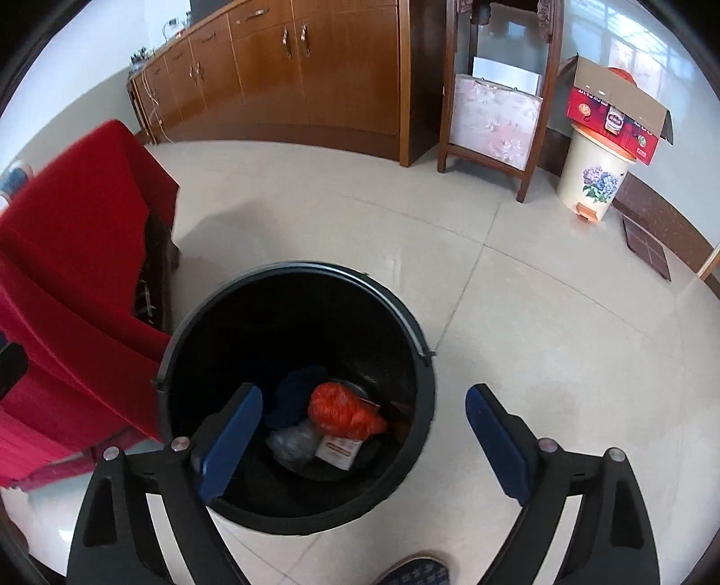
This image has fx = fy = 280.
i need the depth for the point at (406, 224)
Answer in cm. Its depth is about 66.2 centimetres.
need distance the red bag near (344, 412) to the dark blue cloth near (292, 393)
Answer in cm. Around 10.6 centimetres, point to point.
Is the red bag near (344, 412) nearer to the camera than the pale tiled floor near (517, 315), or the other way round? Going with the red bag.
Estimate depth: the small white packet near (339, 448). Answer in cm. I'd estimate 35.5 centimetres.
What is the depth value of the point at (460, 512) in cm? 31.6 centimetres.
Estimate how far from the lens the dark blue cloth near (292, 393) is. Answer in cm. Around 39.7 centimetres.
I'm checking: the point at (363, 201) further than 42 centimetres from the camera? Yes.
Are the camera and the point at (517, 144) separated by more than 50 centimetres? Yes.
